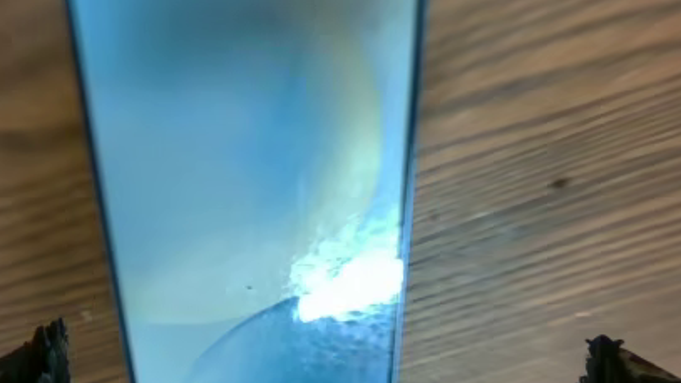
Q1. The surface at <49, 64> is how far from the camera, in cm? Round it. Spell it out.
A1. twelve centimetres

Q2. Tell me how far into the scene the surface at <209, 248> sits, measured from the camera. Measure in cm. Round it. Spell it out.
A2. fourteen centimetres

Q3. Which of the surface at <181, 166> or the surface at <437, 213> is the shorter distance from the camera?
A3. the surface at <181, 166>

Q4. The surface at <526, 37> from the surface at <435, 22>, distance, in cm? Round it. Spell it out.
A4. two centimetres

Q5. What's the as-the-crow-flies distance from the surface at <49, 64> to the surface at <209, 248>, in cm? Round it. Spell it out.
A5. six centimetres

